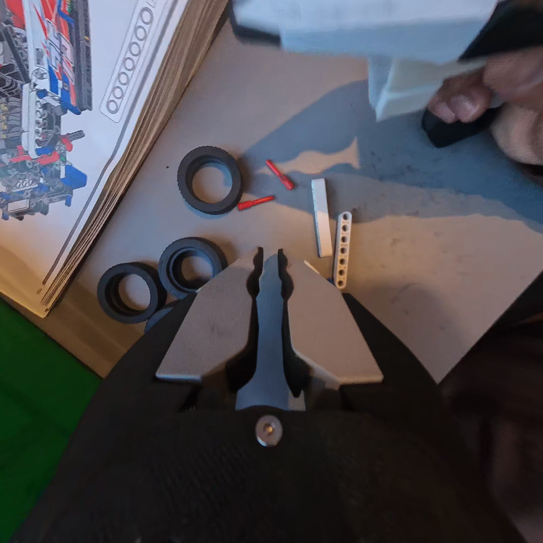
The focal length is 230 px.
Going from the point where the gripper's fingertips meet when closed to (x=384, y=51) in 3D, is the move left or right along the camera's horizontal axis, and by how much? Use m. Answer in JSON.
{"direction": "right", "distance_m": 0.032}

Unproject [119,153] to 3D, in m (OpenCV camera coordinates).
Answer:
(-0.094, -0.073, 0.141)

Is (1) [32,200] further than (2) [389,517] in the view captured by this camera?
Yes

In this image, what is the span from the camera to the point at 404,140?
6.42 inches

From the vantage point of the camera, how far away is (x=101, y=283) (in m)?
0.156

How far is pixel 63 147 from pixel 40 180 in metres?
0.027

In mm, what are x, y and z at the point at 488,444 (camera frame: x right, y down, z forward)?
(201, 161, 211)

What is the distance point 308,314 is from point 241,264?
1.77 inches

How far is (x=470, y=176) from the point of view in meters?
0.167

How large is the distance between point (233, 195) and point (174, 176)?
48 millimetres

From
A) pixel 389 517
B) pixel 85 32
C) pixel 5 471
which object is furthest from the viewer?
pixel 85 32

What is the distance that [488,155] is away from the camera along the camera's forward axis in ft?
0.547

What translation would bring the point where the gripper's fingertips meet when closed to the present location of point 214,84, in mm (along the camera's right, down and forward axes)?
(-39, -112, 3)

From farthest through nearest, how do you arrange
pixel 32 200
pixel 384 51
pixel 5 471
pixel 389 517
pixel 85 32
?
pixel 32 200, pixel 85 32, pixel 5 471, pixel 384 51, pixel 389 517

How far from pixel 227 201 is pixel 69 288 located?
136 mm

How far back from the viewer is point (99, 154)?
0.464 feet

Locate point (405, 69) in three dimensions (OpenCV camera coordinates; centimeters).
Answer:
(4.6, -6.9, 7.8)

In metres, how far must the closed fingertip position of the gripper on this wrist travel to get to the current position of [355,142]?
0.098

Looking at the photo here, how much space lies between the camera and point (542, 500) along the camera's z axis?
0.172 meters

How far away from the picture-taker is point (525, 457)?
190 millimetres

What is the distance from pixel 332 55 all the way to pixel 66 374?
0.936 feet

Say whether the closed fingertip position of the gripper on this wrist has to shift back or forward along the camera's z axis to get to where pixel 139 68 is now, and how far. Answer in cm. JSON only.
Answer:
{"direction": "back", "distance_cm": 2.5}

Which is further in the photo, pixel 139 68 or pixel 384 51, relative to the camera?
pixel 139 68

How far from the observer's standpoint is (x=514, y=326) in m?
0.274

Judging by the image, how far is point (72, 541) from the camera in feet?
0.120

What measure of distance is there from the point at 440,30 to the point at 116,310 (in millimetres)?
202

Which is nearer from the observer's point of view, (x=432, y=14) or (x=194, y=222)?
(x=432, y=14)
